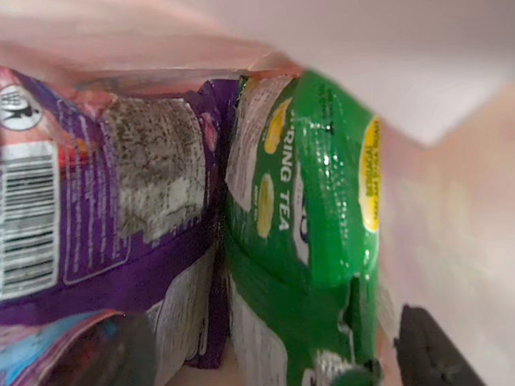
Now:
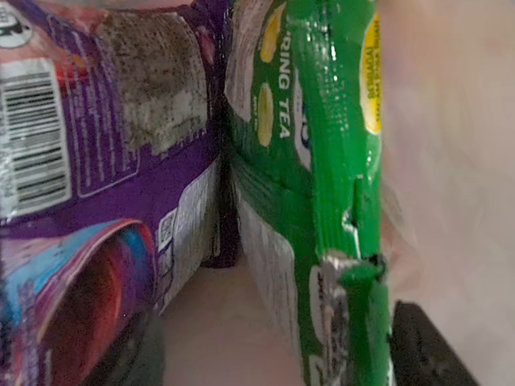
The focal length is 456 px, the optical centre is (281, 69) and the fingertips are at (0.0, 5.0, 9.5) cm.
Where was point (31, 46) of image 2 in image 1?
[38, 129]
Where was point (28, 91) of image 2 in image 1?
[29, 173]
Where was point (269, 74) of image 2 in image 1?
[271, 166]
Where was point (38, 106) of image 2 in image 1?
[36, 188]
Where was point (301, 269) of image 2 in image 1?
[294, 371]
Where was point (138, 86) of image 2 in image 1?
[136, 172]
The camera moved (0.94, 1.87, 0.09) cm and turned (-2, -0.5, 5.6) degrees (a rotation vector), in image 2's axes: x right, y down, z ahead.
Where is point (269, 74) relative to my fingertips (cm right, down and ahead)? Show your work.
Same point in image 1: (271, 166)
Lens distortion: small, but non-square pixels can throw off triangulation
Depth by eye ~ 13.0 cm
Right of the camera = (x - centre x) * depth / focal length = (269 - 281) * 13.0 / 456 = -0.3 cm
Down from the camera = (y - centre y) * depth / focal length = (74 - 69) * 13.0 / 456 = 0.1 cm
Offset = (right, down, depth) - fingertips = (-0.3, 0.1, 13.0) - (0.0, 5.0, 9.5) = (-0.3, -4.9, 3.5) cm
Is that point where the fingertips would close? no
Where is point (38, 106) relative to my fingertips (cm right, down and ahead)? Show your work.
Same point in image 1: (36, 188)
Lens distortion: small
Corrected for the turn = (36, 188) rotated by (2, 0.5, -5.6) degrees = (55, 193)
Shift in y = 193 - 106 = 87 px
Pixels from centre = 193 - 69 = 124 px
Depth = (focal length * move down - pixels from centre * move ahead) / shift = (456 * 1.87 - 124 * 0.09) / 87 = (852.72 - 11.16) / 87 = 841.56 / 87 = 9.7 cm
Right of the camera = (x - centre x) * depth / focal length = (38 - 281) * 9.7 / 456 = -5.2 cm
Down from the camera = (y - centre y) * depth / focal length = (106 - 69) * 9.7 / 456 = 0.8 cm
Offset = (right, down, depth) - fingertips = (-5.2, 0.8, 9.7) - (0.0, 5.0, 9.5) = (-5.2, -4.2, 0.2) cm
Is that point where the fingertips would close? no
